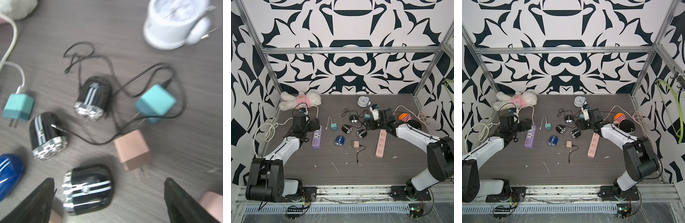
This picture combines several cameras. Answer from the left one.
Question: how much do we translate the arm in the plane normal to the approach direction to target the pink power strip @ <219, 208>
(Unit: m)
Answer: Shift it 0.114 m right and 0.060 m down.

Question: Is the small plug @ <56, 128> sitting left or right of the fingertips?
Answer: Looks like left.

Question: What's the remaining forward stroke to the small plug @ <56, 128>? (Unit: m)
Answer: The small plug @ <56, 128> is 0.112 m ahead.

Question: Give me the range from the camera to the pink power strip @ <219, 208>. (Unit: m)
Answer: It's about 0.135 m away.

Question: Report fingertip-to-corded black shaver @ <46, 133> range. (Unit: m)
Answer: Distance is 0.153 m.

